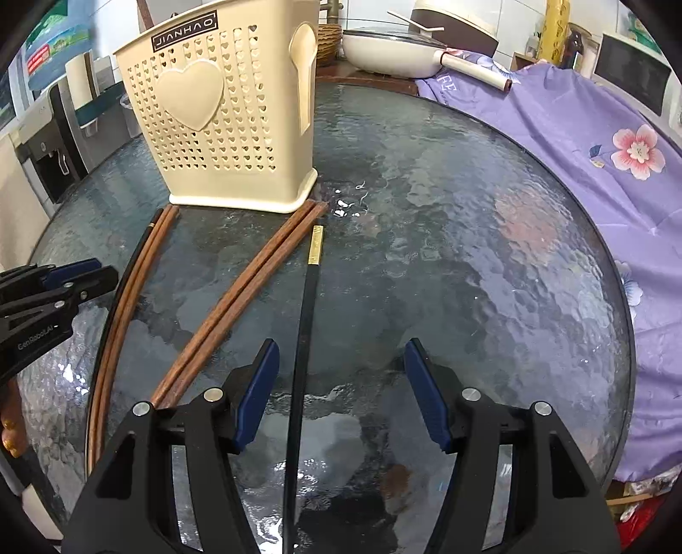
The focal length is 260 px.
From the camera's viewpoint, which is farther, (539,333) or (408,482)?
(539,333)

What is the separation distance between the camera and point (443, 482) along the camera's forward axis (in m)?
0.09

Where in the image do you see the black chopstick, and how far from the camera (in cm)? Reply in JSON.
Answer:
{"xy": [304, 324], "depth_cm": 13.8}

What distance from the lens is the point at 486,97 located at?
1.427ft

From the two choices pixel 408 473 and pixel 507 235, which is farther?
pixel 507 235

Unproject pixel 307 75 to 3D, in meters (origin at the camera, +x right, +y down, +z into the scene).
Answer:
(-0.021, -0.127, 0.131)

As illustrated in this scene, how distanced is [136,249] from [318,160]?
0.606 feet

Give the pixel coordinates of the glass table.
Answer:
(469, 239)

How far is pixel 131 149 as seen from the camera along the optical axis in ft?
0.99

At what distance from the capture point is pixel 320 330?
5.38 inches

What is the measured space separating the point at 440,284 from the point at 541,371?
90 millimetres

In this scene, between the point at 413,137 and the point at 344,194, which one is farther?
the point at 413,137

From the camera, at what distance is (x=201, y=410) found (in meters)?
0.07

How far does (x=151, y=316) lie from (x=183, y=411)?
0.10 metres

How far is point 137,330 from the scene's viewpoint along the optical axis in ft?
0.42

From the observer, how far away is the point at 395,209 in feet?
0.64

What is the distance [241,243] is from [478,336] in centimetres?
16.3

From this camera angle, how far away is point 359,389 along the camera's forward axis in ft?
0.39

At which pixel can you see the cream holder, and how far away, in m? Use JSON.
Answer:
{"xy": [221, 124], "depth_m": 0.132}

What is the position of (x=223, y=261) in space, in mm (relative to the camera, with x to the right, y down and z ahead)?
(-78, -9, 161)
